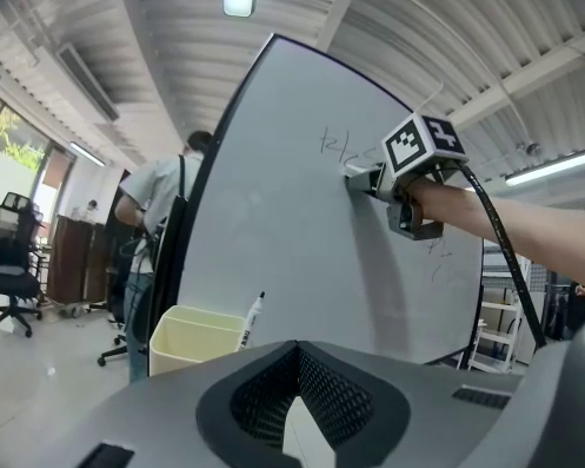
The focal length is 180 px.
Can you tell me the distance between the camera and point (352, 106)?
1.393 feet

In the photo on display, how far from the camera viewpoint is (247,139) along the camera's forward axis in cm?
32.1

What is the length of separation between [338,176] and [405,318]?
1.323ft

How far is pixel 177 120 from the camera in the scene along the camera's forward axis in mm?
2285

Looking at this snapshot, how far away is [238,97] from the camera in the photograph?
328 mm

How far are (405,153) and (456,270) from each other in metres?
0.602

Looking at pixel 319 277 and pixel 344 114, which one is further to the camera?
pixel 344 114

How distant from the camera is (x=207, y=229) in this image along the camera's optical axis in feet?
0.914

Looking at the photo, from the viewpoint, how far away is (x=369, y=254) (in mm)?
370

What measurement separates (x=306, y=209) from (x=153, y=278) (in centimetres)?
28.8

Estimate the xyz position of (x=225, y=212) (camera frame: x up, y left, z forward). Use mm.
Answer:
(37, 113, 291)

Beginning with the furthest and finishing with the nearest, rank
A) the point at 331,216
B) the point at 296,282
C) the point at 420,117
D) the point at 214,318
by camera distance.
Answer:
the point at 331,216, the point at 296,282, the point at 214,318, the point at 420,117

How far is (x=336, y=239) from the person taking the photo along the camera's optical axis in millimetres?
348

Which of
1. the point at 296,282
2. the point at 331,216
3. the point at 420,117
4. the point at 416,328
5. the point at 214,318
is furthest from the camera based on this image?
the point at 416,328

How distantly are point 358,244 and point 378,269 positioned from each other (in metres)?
0.081

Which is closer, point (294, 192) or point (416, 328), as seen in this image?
point (294, 192)

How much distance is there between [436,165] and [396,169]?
0.224 ft

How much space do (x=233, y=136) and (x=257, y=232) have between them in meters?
0.192

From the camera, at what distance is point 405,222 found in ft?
0.788

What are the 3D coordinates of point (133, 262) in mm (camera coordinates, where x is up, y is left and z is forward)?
(-110, 721, 649)

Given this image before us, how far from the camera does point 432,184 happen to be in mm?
213

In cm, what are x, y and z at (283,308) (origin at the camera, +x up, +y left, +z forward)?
(-13.1, 1.7, 29.7)
